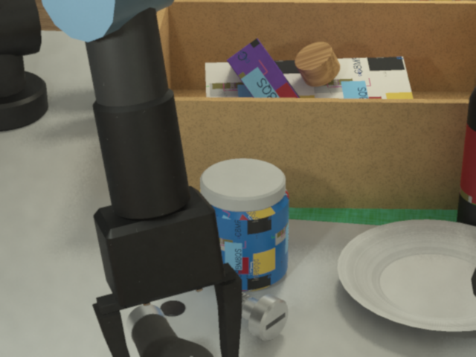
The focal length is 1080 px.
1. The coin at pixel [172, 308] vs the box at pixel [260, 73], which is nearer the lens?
It's the coin.
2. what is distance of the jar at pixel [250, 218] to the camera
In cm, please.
Close to 93.8 cm.
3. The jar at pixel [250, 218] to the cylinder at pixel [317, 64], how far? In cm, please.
About 29.2 cm.
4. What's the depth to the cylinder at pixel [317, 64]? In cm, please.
Roughly 117.1 cm.
